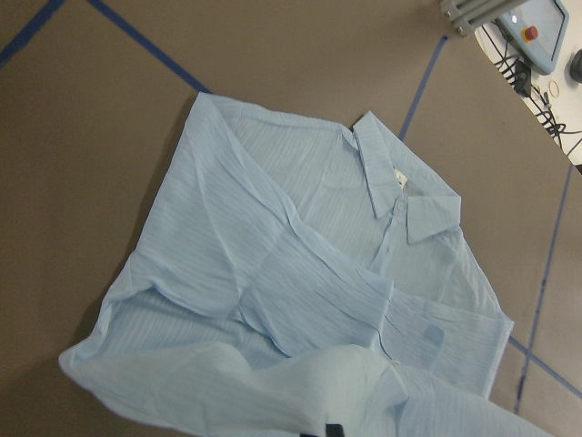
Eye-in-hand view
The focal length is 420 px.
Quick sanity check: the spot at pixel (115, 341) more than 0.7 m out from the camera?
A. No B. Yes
A. No
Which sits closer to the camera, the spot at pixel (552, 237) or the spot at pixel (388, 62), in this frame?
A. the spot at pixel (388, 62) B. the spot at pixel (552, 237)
A. the spot at pixel (388, 62)
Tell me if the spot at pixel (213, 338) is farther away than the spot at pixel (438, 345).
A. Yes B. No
B. No
